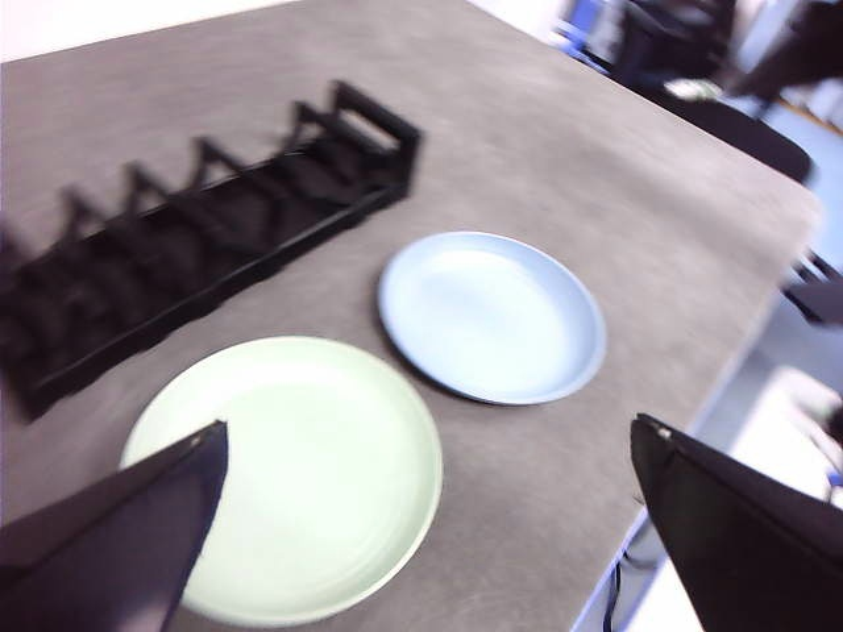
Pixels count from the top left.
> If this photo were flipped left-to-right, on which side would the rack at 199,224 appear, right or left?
right
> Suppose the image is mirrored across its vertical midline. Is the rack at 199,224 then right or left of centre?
right
